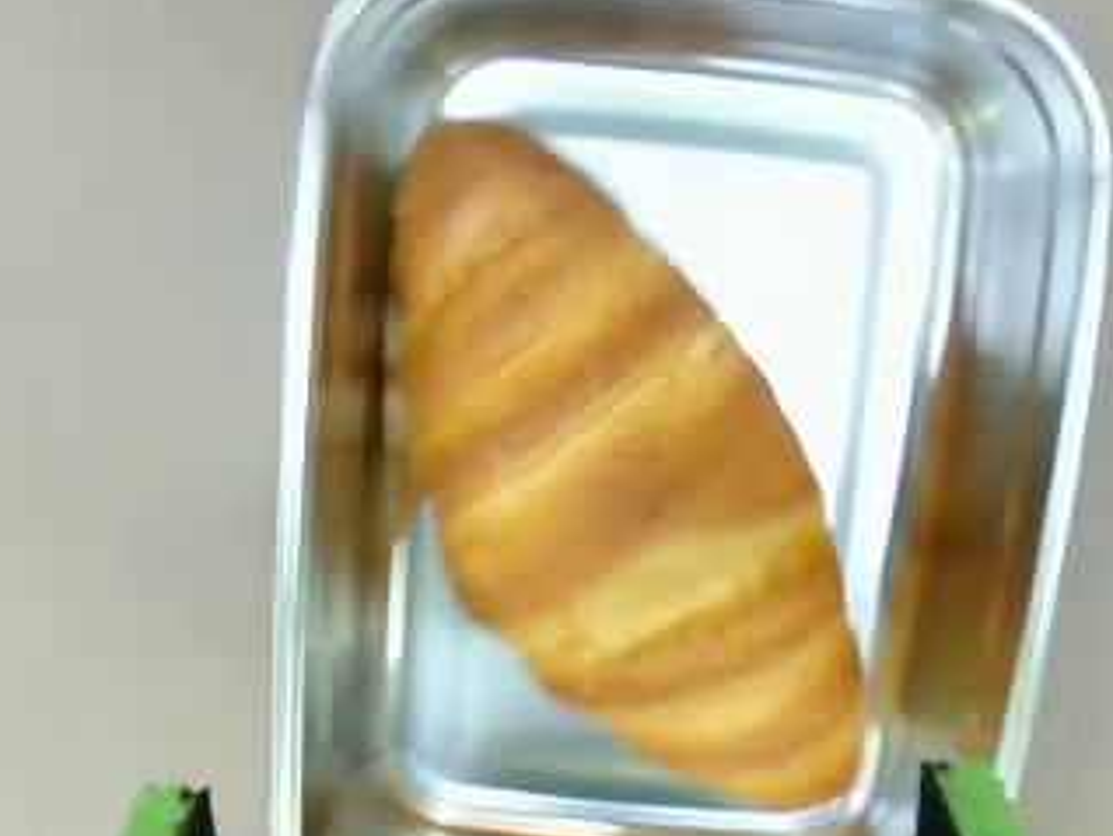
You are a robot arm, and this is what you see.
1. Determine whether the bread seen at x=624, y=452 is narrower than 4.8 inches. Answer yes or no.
Yes.
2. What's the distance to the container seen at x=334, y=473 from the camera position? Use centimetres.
The container seen at x=334, y=473 sits about 21.6 centimetres away.
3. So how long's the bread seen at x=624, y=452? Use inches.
I'd guess 5.6 inches.
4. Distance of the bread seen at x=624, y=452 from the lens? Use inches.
That's 8.1 inches.
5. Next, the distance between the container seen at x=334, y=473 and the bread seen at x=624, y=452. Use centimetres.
About 5.0 centimetres.
